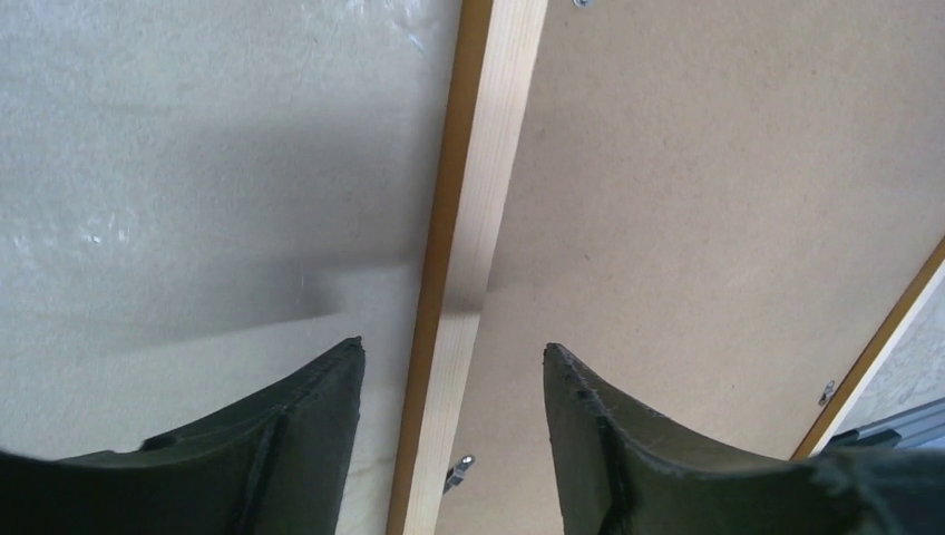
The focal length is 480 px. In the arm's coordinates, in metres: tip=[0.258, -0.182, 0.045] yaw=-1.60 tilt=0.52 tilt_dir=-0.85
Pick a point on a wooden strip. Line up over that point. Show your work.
Wooden strip: at (500, 27)
Spot straight below the gripper: (432, 314)
Error right in the image ≈ 0.020 m
Error up in the image ≈ 0.090 m
Image right, in the arm's axes = (cos(yaw), sin(yaw)) = (cos(-1.60), sin(-1.60)) = (-0.029, -1.000)
Image up, in the arm's axes = (-sin(yaw), cos(yaw)) = (1.000, -0.029)
Move = error right × image right + error up × image up = 0.020 × (-0.029, -1.000) + 0.090 × (1.000, -0.029) = (0.089, -0.023) m
Goal = tip + move = (0.258, -0.182) + (0.089, -0.023) = (0.347, -0.205) m
Distance to move = √(0.089² + (-0.023)²) = 0.092 m
Already lined up (within 0.02 m)? 0.092 ≥ 0.02, so no
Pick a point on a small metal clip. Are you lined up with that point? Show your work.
Small metal clip: at (457, 473)
Spot straight below the gripper: (432, 314)
Error right in the image ≈ 0.013 m
Error up in the image ≈ -0.099 m
Image right, in the arm's axes = (cos(yaw), sin(yaw)) = (cos(-1.60), sin(-1.60)) = (-0.029, -1.000)
Image up, in the arm's axes = (-sin(yaw), cos(yaw)) = (1.000, -0.029)
Move = error right × image right + error up × image up = 0.013 × (-0.029, -1.000) + (-0.099) × (1.000, -0.029) = (-0.099, -0.010) m
Goal = tip + move = (0.258, -0.182) + (-0.099, -0.010) = (0.159, -0.192) m
Distance to move = √((-0.099)² + (-0.010)²) = 0.100 m
Lined up (within 0.02 m)? 0.100 ≥ 0.02, so no
